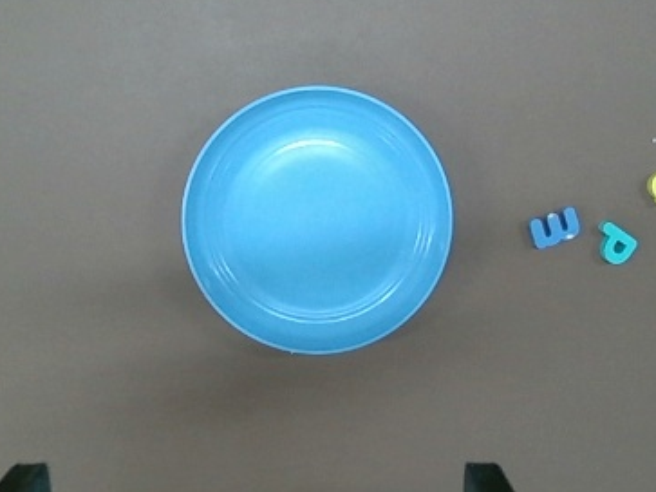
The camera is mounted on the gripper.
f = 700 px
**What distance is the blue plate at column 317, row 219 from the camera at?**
528 mm.

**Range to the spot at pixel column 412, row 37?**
517 mm.

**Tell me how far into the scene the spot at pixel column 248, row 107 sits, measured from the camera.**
491 mm.

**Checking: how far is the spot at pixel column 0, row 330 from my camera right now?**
537 mm.

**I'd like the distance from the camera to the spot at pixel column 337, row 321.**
535 mm.

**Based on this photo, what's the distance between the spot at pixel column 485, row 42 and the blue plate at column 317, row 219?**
182 mm.

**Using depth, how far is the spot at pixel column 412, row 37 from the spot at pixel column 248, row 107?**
135 mm.

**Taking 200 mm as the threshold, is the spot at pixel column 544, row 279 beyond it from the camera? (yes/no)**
Yes.

